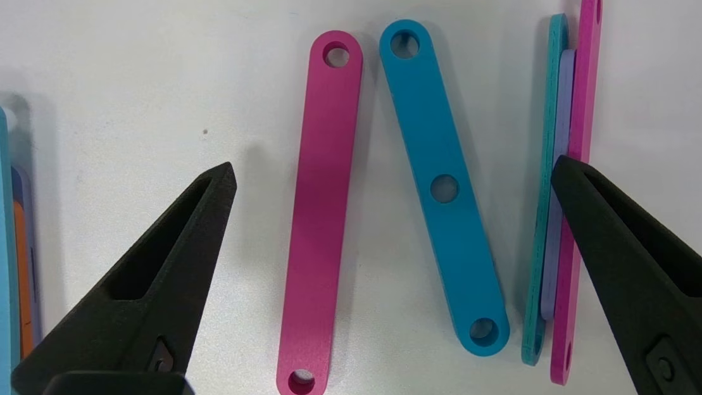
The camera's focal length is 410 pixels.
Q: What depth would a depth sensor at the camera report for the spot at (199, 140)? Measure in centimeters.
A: Estimated at 14.9 cm.
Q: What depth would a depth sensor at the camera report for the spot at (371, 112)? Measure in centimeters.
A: Estimated at 14.5 cm.
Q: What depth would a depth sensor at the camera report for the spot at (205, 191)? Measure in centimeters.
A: Estimated at 11.2 cm.
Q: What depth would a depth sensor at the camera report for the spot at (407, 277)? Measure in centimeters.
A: Estimated at 14.5 cm.
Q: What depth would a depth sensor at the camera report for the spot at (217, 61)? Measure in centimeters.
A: Estimated at 14.8 cm.
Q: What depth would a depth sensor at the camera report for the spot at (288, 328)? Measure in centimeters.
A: Estimated at 14.1 cm.
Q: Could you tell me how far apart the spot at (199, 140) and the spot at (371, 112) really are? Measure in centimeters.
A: About 6.2 cm, straight-line.
